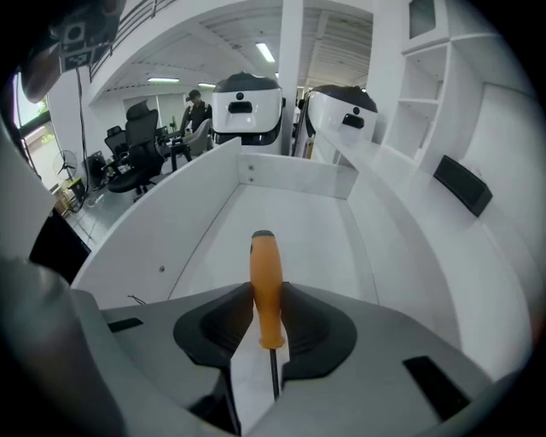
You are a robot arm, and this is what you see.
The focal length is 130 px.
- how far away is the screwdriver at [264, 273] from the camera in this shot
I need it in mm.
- 104 millimeters from the camera.
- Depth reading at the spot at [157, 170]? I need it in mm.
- Around 1025 millimeters.
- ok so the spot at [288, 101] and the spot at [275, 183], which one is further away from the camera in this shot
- That's the spot at [288, 101].
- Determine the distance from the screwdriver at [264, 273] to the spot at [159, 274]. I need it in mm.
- Close to 130 millimeters.
